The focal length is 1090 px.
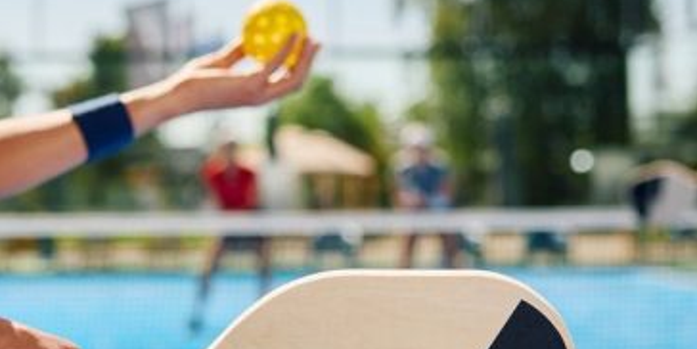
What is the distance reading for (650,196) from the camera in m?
5.36

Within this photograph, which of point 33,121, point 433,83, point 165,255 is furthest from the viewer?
point 433,83

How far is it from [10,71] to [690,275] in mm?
9836

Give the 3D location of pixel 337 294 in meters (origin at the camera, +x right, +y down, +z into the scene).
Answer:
(-0.01, 0.11, 1.01)

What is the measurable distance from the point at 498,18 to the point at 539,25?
1.02m

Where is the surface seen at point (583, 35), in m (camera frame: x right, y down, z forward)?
(5.81, -3.47, 28.33)

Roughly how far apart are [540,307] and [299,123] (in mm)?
42746

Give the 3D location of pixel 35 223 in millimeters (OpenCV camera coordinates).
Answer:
(-1925, 302, 6572)

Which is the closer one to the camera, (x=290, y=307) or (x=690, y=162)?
(x=290, y=307)

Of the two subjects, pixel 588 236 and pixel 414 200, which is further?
pixel 588 236

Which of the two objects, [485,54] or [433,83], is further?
[433,83]

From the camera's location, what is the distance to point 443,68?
22.0 metres

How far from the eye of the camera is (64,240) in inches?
604

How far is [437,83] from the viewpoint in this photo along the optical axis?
22.7m

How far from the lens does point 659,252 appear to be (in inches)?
670

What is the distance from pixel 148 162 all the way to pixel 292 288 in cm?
1626

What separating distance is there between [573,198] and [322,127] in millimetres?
21145

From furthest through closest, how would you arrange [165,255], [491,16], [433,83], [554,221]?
[491,16] > [433,83] > [165,255] > [554,221]

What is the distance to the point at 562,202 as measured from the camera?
72.0 feet

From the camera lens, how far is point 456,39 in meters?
28.2

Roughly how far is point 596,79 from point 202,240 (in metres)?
8.87

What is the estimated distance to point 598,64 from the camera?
21.7m

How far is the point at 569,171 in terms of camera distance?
22.0 meters
